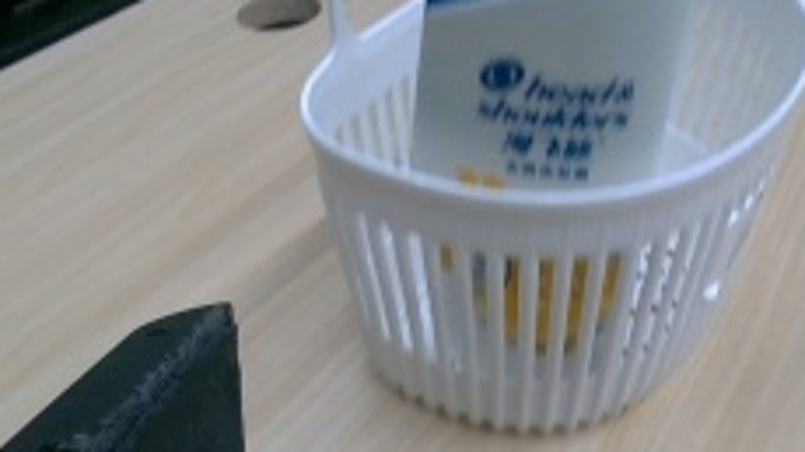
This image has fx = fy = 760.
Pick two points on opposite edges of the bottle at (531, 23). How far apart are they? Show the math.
Real size ≈ 5.3 cm
Opposite edges: (424, 12), (681, 39)
Size in pixels = sqrt((681 - 424)^2 + (39 - 12)^2) = 258 px
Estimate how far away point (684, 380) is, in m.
0.26
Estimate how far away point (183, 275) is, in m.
0.29
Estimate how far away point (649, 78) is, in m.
0.16
